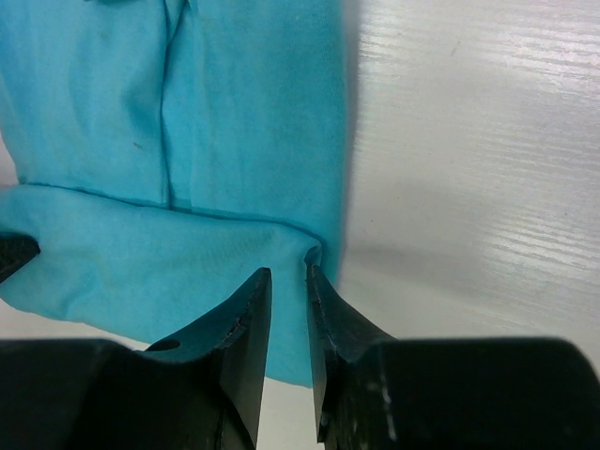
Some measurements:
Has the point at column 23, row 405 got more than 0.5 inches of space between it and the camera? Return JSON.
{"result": true}
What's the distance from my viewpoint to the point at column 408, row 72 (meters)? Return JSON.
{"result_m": 0.142}
